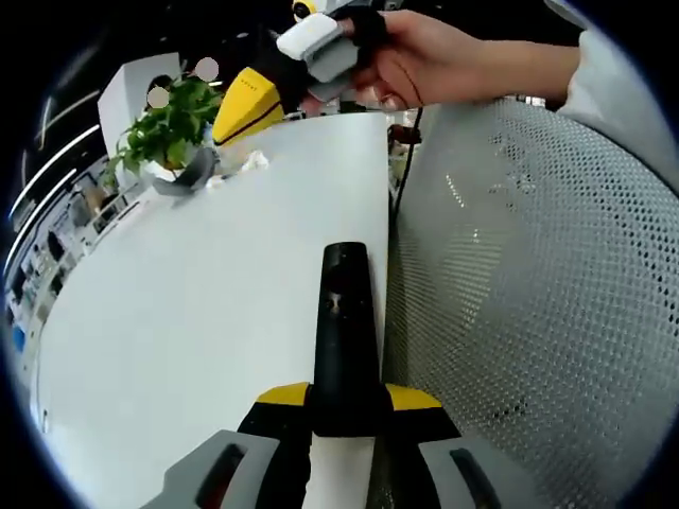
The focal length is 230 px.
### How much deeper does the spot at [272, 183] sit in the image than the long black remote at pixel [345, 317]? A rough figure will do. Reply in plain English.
Measured from the camera, the spot at [272, 183] sits behind the long black remote at pixel [345, 317] by 22 cm.

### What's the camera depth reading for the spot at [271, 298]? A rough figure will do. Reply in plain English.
The camera is separated from the spot at [271, 298] by 17 cm.

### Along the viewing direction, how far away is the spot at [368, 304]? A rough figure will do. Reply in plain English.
The distance between the lens and the spot at [368, 304] is 13 cm.

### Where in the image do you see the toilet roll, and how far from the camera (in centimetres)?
I don't see the toilet roll anywhere in the frame.

